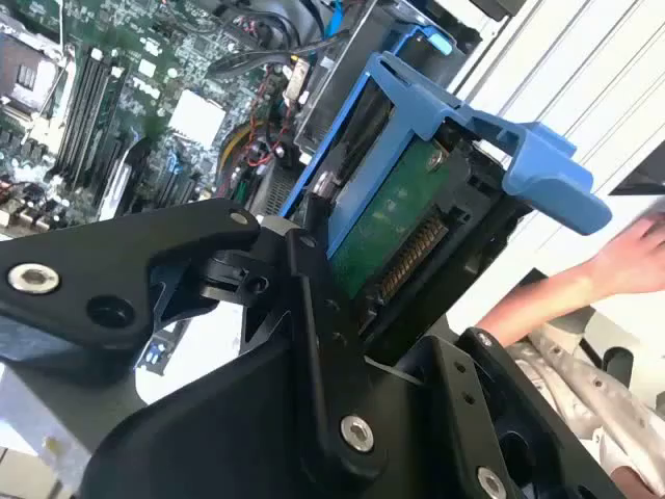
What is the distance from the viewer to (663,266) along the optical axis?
57.9 cm

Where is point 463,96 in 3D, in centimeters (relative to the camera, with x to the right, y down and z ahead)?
(13.7, -15.6, 42.2)

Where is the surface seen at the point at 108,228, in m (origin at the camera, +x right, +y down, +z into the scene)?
(-0.044, -0.004, 0.081)

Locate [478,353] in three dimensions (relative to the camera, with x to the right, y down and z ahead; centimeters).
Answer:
(4.2, 3.0, 11.7)

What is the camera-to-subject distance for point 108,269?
0.073 metres

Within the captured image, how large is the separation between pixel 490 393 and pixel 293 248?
0.066 m

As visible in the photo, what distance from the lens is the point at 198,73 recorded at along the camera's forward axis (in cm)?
39.8

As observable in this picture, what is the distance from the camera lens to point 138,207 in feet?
1.539

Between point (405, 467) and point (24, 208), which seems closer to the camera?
point (405, 467)

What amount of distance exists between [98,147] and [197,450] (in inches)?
17.68

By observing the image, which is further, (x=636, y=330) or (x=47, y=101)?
(x=636, y=330)

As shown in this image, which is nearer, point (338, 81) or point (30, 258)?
point (30, 258)

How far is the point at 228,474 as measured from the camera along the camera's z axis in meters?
0.057

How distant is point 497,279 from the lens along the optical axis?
0.545 meters

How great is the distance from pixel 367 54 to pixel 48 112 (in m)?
0.342

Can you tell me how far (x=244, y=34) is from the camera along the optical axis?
378mm

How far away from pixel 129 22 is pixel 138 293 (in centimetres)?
40.4

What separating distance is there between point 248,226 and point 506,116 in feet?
1.332

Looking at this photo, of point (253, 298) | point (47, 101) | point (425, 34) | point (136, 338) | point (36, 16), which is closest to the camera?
point (136, 338)

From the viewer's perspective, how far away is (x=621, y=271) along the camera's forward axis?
1.990 ft

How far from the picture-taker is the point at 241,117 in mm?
420

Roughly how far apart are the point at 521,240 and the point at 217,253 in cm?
49.0

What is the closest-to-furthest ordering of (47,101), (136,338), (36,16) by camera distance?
(136,338) → (36,16) → (47,101)
